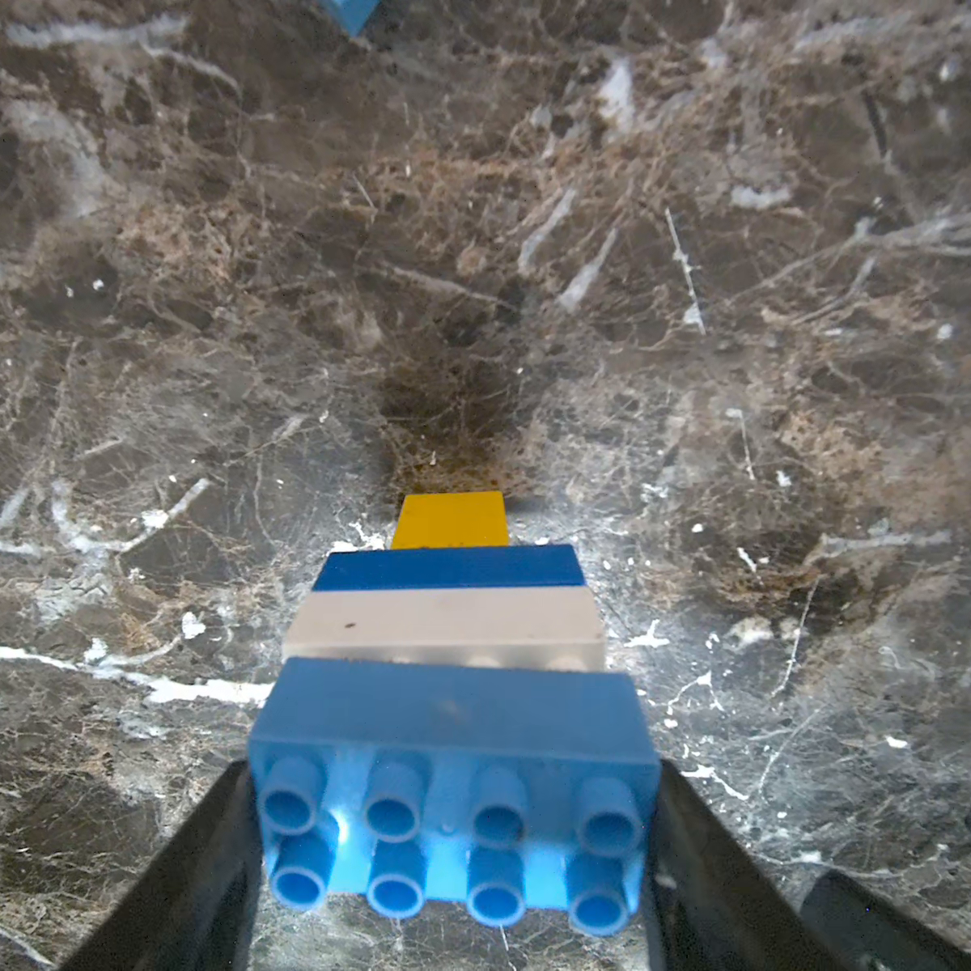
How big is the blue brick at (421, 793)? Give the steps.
Actual size ≈ 6.0 cm
Endpoints: (256, 785), (653, 805)
Size in the image = √((653 - 256)² + (805 - 785)²) = 398 px
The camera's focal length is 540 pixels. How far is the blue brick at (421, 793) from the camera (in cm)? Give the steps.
Depth = focal length × actual size / size in the image = 540 × 6.0 / 398 = 8.1 cm
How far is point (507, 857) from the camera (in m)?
0.083
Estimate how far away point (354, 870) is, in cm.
8.9
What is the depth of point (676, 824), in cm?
7.7
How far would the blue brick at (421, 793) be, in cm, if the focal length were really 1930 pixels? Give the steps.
Depth = focal length × actual size / size in the image = 1930 × 6.0 / 398 = 29.1 cm
